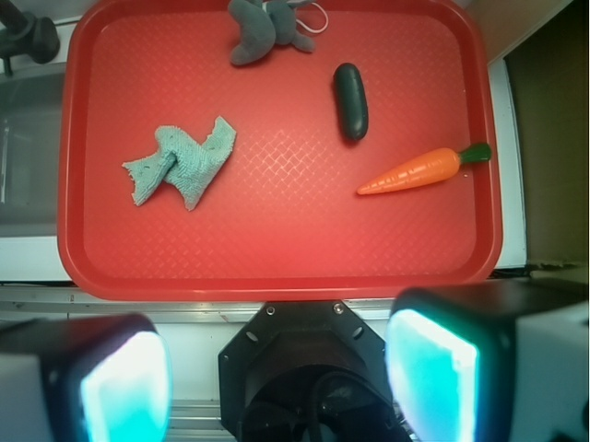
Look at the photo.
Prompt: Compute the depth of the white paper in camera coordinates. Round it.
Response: This photo doesn't show any white paper.

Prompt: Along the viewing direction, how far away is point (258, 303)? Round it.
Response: 27 centimetres.

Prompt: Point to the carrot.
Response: (412, 170)

